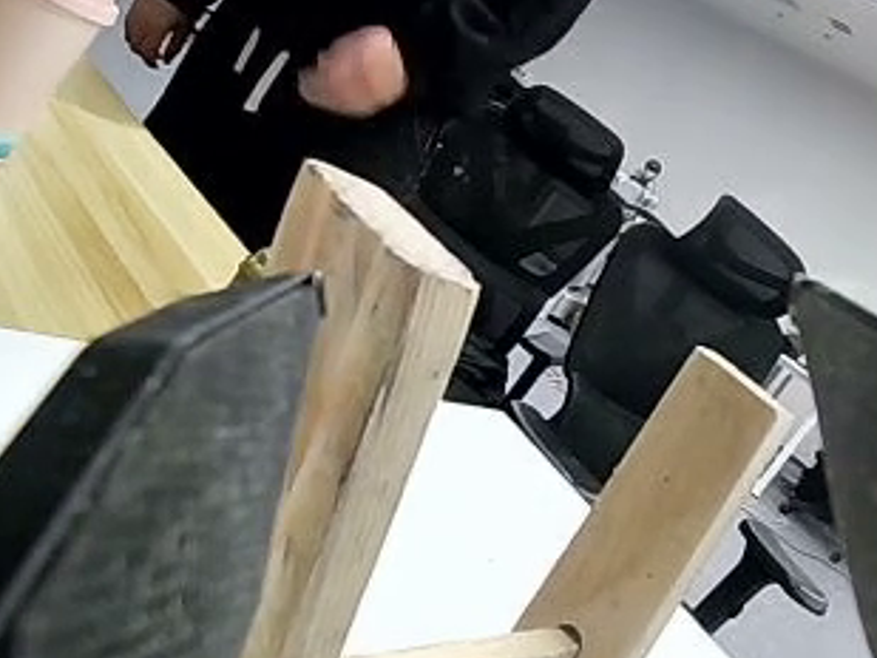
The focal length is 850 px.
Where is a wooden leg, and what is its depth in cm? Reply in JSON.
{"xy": [685, 477], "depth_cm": 26.0}
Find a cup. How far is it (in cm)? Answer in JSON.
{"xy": [35, 1], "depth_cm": 55.9}
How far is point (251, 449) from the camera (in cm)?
8.0
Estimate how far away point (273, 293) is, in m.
0.087
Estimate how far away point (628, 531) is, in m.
0.259
